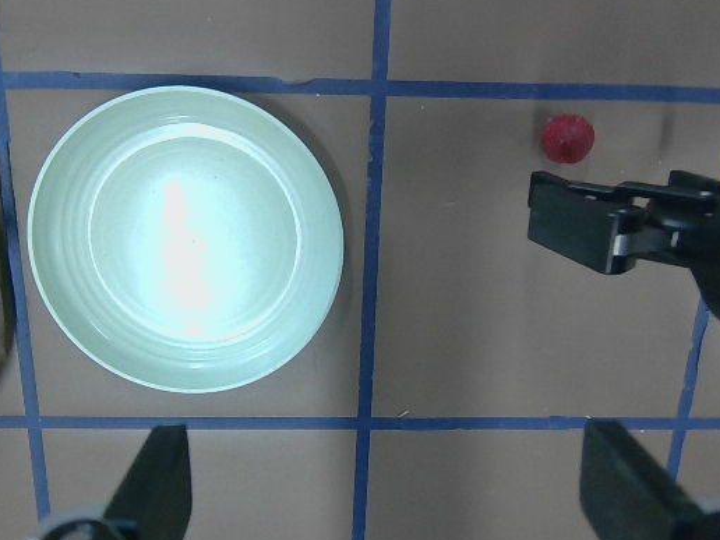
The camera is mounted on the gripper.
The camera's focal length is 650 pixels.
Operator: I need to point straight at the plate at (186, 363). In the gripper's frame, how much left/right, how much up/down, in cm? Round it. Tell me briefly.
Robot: Go 12 centimetres left and 8 centimetres down.
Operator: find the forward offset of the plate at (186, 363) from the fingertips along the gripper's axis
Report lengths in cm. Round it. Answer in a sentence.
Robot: The approach-axis offset between the TCP and the plate at (186, 363) is 27 centimetres.
